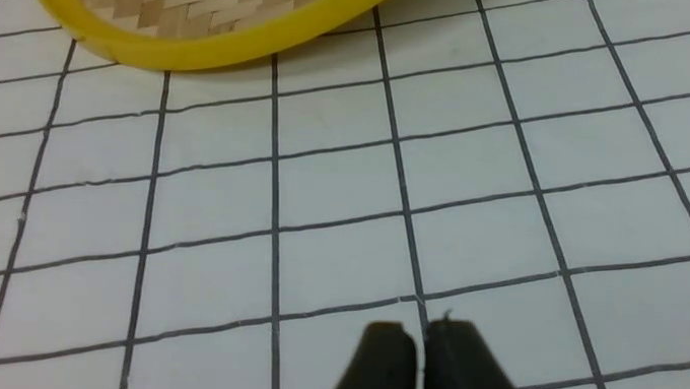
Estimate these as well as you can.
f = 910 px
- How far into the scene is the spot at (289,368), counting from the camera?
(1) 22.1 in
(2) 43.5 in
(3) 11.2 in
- (3)
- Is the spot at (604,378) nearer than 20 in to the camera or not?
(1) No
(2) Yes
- (2)
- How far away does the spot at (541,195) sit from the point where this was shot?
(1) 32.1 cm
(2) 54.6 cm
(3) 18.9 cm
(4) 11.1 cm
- (1)
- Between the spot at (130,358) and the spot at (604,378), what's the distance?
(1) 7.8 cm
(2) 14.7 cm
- (2)
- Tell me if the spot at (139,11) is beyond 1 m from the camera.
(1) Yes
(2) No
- (2)
